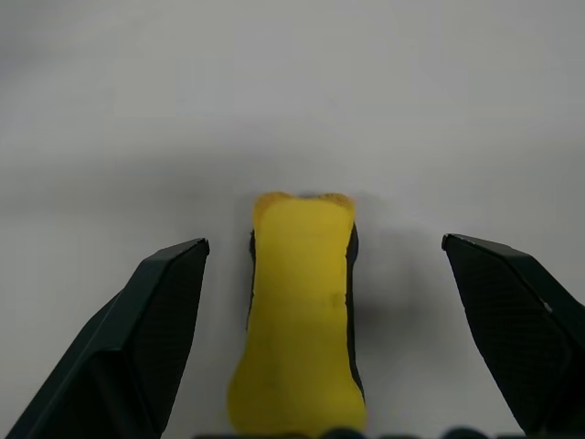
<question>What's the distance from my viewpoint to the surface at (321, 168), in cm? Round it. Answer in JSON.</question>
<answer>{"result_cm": 14}</answer>
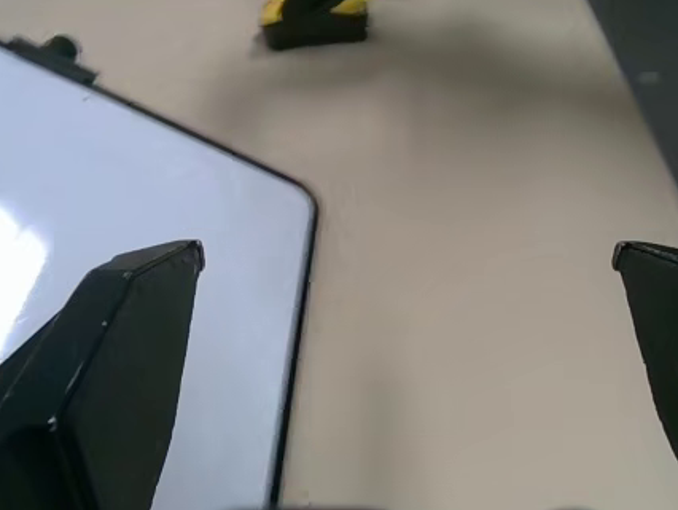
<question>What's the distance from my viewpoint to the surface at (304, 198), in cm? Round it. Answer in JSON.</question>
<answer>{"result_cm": 28}</answer>
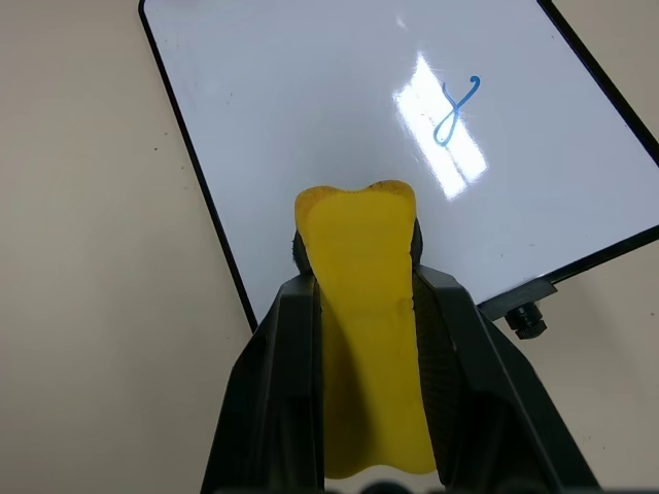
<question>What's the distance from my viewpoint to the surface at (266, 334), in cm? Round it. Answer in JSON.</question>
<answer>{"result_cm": 8}</answer>
